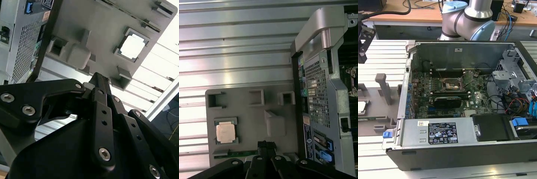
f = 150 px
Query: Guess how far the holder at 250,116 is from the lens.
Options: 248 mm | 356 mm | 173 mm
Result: 356 mm
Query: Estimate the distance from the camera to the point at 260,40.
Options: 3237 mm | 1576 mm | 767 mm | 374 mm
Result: 374 mm
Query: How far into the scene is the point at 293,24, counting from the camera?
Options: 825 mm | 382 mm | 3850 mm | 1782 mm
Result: 382 mm
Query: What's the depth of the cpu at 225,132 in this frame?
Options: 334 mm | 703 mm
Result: 334 mm
